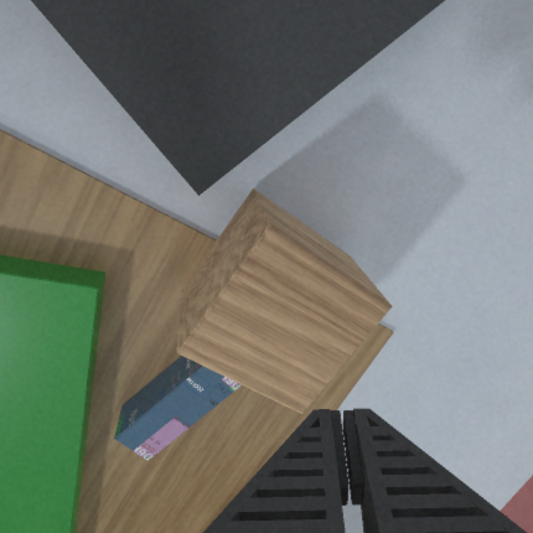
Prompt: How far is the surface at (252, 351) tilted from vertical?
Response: 90°

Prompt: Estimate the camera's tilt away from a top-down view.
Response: 22°

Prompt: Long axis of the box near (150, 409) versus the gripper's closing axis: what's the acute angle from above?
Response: 38°

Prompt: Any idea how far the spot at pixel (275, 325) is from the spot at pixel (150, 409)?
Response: 7.9 cm

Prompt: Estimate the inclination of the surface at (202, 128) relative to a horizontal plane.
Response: 0°

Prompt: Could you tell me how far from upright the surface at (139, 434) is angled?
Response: 90°

